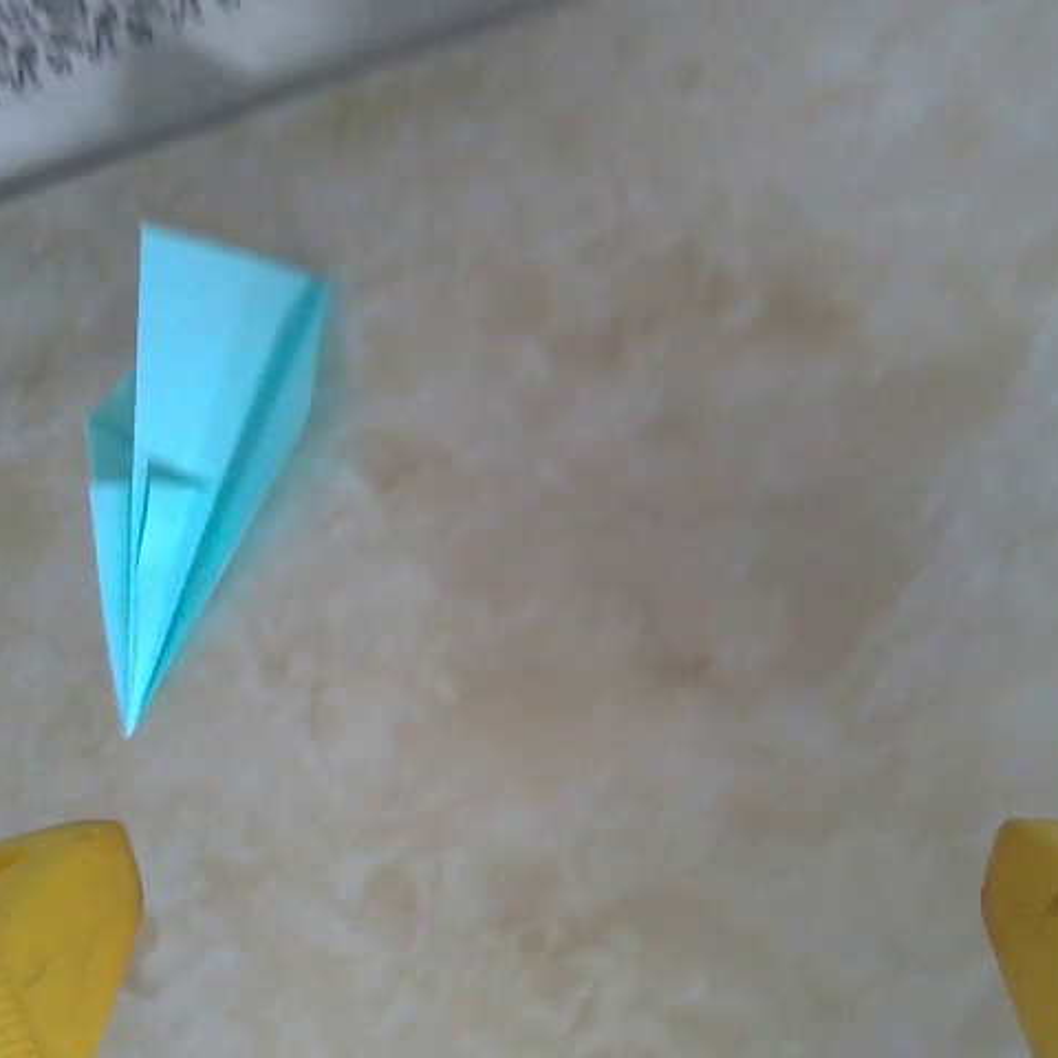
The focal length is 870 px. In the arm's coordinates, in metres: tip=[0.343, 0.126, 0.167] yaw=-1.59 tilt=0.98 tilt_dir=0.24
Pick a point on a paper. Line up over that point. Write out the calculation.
Paper: pixel (192, 439)
Spot straight below the gripper: (781, 933)
Offset right in the picture ≈ -0.205 m
Offset up in the picture ≈ 0.184 m
Picture right, in the arm's axes = (cos(yaw), sin(yaw)) = (cos(-1.59), sin(-1.59)) = (-0.019, -1.000)
Picture up, in the arm's axes = (-sin(yaw), cos(yaw)) = (1.000, -0.019)
Move = offset right × picture right + offset up × picture up = -0.205 × (-0.019, -1.000) + 0.184 × (1.000, -0.019) = (0.188, 0.202) m
Goal = tip + move = (0.343, 0.126) + (0.188, 0.202) = (0.531, 0.328) m
Length of the move = √(0.188² + 0.202²) = 0.276 m
Lined up before moving (within 0.02 m)? 0.276 ≥ 0.02, so no
